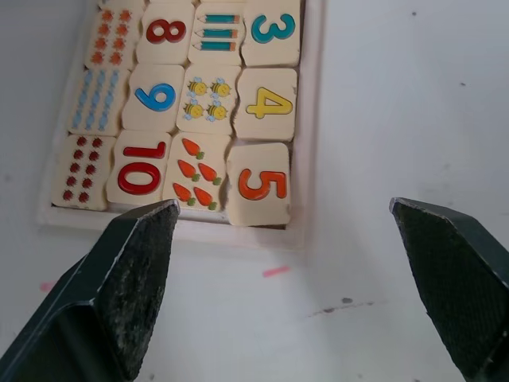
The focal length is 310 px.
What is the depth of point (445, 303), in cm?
7.5
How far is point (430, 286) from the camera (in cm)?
8.2
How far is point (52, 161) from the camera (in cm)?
16.0
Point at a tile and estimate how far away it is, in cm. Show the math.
Pixel: (258, 167)
Edge pixels: (258, 145), (258, 225)
Size in pixels = 225 - 145 = 80 px
Actual size ≈ 3.6 cm
Depth = focal length * actual size / size in pixels = 310 * 3.6 / 80 = 13.9 cm
